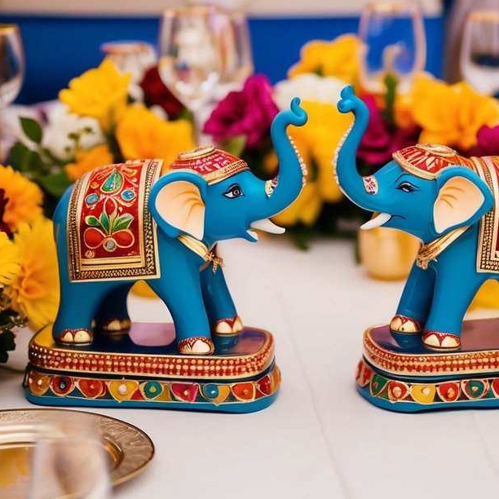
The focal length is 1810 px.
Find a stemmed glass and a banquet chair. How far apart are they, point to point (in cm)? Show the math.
Stemmed glass: pixel (192, 55), depth ≈ 223.7 cm
Banquet chair: pixel (330, 6), depth ≈ 324.6 cm
Difference in the image plane ≈ 22.6 cm
Depth difference = 324.6 - 223.7 = 100.9 cm
Distance = sqrt(difference in the image plane^2 + depth difference^2) = sqrt(22.6^2 + 100.9^2) = 103.4 cm
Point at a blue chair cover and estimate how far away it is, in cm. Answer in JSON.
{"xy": [304, 28], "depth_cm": 325.1}
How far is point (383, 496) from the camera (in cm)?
153.8
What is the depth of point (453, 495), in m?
1.539
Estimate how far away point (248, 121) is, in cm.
212.0
